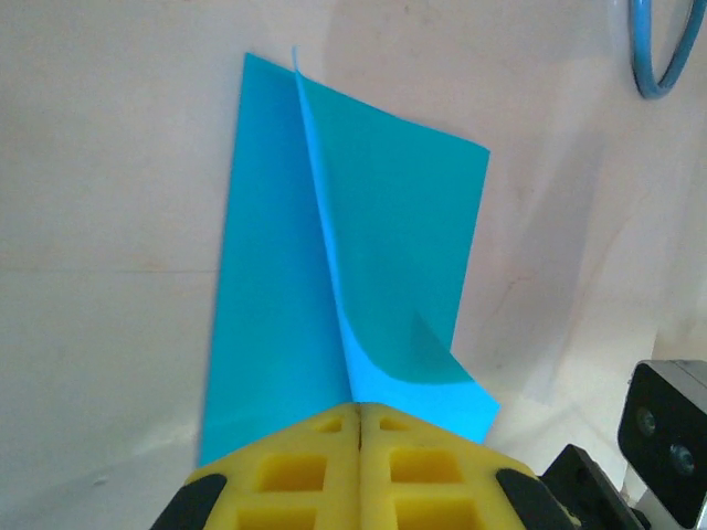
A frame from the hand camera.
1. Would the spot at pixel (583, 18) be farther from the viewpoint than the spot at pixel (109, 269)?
yes
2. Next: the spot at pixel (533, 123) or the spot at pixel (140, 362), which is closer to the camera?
spot at pixel (140, 362)
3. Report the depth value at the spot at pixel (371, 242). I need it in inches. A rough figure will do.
5
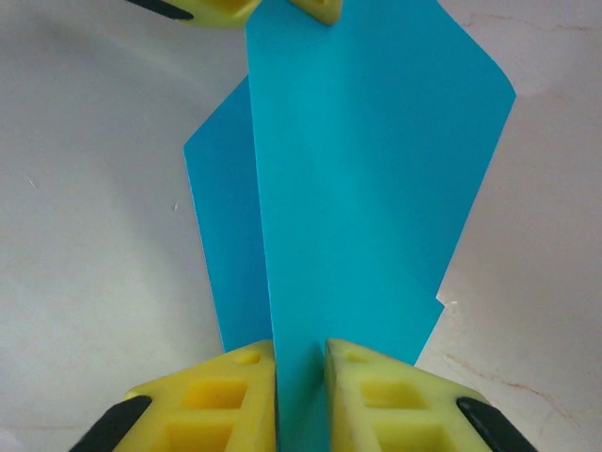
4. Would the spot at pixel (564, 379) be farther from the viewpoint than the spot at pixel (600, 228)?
no
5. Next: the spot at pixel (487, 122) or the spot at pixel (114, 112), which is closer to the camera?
spot at pixel (114, 112)
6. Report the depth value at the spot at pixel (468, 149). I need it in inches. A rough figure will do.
6
